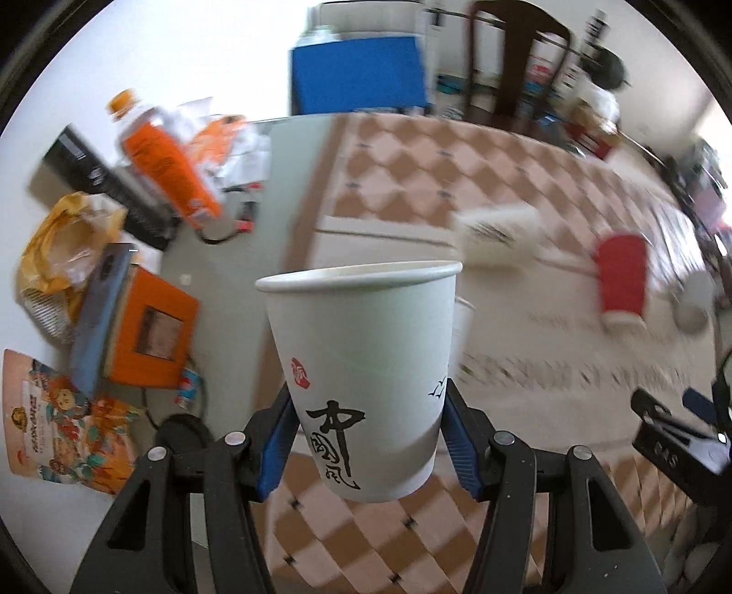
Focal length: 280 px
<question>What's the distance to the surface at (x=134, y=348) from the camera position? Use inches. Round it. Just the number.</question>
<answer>8</answer>
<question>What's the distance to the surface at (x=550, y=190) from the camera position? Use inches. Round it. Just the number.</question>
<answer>13</answer>
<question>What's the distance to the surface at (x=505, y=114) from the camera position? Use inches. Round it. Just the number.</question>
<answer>33</answer>
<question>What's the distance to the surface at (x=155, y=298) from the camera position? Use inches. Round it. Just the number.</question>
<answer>9</answer>
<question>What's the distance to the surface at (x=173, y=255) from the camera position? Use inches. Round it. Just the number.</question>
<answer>13</answer>
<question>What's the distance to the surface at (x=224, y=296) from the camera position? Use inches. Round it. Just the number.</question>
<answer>12</answer>
